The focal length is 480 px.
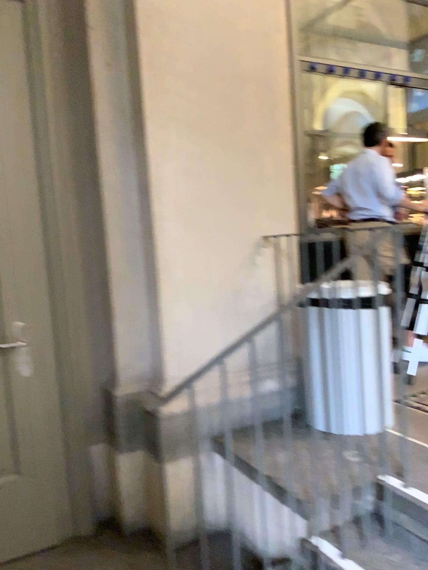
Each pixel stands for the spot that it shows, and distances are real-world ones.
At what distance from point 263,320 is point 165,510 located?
1080mm

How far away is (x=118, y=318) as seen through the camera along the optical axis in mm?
2484

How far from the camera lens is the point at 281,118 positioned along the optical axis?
2664 mm

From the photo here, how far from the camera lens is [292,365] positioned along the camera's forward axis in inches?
103

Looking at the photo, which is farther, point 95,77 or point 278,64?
point 278,64

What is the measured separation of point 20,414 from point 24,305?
53cm

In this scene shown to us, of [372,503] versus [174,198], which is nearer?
[372,503]

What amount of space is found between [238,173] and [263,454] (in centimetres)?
142

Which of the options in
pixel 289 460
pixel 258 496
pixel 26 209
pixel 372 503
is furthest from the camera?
pixel 26 209

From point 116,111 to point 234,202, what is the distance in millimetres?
755

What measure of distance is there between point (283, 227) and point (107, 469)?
1.64 meters

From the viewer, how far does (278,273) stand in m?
2.77

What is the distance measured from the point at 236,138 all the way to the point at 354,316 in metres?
1.12

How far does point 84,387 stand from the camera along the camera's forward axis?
253 centimetres

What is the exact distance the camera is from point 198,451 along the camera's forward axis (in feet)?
7.66

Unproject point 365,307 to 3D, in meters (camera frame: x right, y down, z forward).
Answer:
(0.67, 0.11, 2.12)

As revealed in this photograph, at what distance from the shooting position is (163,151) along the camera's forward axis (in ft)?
7.70

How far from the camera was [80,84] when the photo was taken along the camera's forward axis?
2.46 meters

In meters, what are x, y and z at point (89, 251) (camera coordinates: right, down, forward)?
(-0.67, -0.17, 2.55)

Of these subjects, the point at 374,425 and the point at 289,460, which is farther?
the point at 374,425

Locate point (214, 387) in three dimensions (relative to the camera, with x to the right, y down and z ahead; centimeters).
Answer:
(0, 54, 250)

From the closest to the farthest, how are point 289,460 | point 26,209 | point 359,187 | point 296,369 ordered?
point 289,460
point 26,209
point 296,369
point 359,187

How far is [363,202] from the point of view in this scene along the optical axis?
3525mm
